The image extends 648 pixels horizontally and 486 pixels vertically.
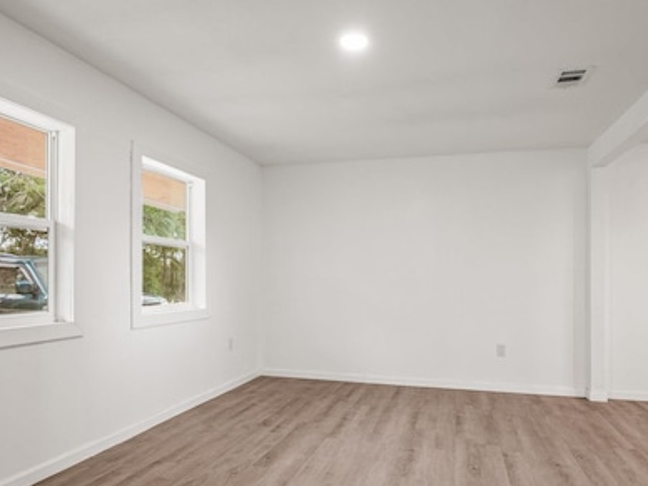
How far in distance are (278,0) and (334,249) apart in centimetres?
355

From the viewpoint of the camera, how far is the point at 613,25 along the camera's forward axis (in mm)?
2650

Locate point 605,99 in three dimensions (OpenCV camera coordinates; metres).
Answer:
(2.18, -1.10, 3.70)

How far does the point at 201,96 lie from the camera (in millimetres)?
3790

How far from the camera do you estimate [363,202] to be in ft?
18.8

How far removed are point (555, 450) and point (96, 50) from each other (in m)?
4.11

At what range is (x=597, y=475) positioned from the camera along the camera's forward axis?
280cm

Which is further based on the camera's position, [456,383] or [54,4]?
[456,383]

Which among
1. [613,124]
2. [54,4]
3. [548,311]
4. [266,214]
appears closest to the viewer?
[54,4]

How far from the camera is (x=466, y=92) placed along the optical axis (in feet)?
11.9

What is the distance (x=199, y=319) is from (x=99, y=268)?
1390 mm

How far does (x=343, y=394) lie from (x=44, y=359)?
2.96 metres

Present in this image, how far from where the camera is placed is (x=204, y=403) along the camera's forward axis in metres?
4.45

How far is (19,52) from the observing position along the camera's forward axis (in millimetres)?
2776

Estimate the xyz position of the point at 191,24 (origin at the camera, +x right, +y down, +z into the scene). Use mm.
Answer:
(-736, -1203, 2740)

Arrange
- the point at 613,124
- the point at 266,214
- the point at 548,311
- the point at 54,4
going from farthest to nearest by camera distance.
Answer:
1. the point at 266,214
2. the point at 548,311
3. the point at 613,124
4. the point at 54,4

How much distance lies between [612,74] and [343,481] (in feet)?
10.5

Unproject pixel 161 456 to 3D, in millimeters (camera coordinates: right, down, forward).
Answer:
(-1103, 1458, 3081)

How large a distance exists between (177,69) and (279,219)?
9.41 ft

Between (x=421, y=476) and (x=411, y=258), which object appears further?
(x=411, y=258)

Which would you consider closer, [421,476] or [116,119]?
[421,476]

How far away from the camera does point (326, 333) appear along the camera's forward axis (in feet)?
18.7

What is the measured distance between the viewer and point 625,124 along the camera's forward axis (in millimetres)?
3936
